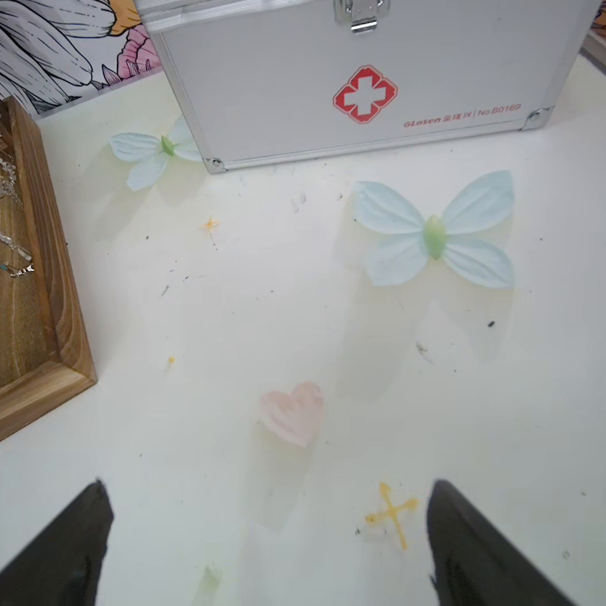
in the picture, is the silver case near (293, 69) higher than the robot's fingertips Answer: yes
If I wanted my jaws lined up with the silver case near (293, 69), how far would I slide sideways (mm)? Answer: 14 millimetres right
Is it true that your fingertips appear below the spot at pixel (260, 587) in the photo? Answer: no
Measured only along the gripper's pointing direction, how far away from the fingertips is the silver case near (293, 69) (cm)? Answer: approximately 21.1 centimetres
